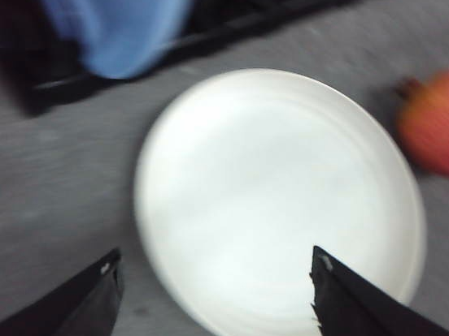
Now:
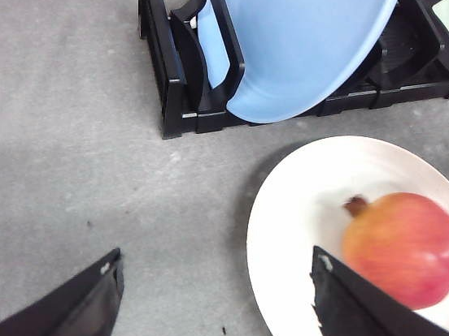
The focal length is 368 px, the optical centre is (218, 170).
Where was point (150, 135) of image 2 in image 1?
[13, 118]
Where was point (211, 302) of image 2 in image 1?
hidden
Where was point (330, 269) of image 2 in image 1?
on the gripper
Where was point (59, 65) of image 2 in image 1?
out of view
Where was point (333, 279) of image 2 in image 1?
on the gripper
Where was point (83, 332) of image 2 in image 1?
on the gripper
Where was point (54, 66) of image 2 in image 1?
out of view
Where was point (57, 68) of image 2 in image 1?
out of view
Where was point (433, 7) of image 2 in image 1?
out of view
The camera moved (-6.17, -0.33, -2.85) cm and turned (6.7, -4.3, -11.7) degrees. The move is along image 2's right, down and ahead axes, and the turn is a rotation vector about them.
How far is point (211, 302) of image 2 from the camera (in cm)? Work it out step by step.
Same point in image 1: hidden, so can't triangulate
Depth ≈ 27.4 cm
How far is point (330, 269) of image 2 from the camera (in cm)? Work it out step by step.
Same point in image 1: it moves with the camera, so can't triangulate
Depth ≈ 10.9 cm
